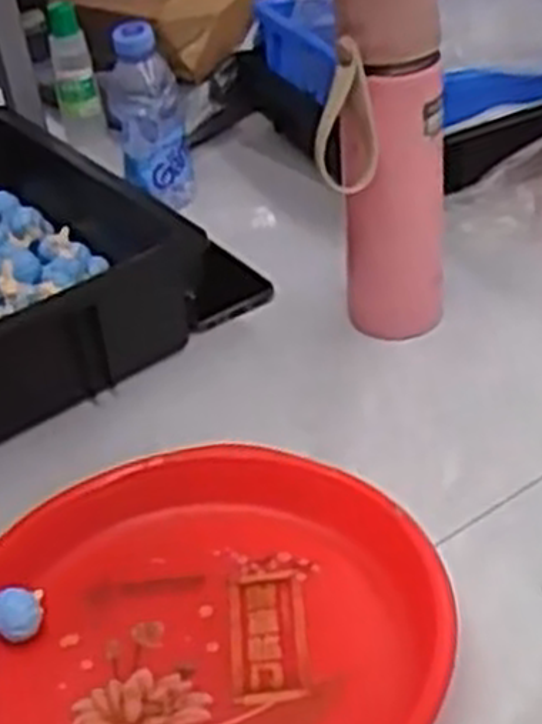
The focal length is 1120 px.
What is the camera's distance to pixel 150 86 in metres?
0.886

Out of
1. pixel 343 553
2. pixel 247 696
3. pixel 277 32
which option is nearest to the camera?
pixel 247 696

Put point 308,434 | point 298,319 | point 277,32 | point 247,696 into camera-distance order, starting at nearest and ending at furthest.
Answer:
point 247,696 < point 308,434 < point 298,319 < point 277,32

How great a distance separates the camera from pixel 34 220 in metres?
0.869

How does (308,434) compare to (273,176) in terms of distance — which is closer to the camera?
(308,434)

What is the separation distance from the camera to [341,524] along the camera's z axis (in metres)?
0.615

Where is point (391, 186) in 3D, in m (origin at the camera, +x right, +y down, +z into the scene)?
(0.078, -0.113, 0.720)

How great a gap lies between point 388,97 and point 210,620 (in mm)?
325

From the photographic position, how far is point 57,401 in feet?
2.395

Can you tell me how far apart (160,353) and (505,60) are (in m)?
0.349

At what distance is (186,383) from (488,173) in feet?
1.005

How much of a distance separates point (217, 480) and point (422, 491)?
4.85 inches

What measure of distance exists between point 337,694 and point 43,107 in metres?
0.762

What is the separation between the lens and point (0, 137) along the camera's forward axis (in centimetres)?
89.7

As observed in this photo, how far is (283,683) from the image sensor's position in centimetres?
55.5

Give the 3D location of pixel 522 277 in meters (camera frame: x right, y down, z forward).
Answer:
(0.187, -0.062, 0.829)

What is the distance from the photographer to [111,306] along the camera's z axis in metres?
0.708

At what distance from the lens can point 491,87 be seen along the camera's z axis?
878 millimetres

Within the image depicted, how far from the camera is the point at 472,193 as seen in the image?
2.900 feet

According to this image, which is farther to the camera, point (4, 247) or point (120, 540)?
point (4, 247)

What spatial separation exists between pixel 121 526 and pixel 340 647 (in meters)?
0.150

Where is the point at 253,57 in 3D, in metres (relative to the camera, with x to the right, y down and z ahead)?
(-0.016, -0.276, 1.015)

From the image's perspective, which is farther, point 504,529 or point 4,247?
point 4,247
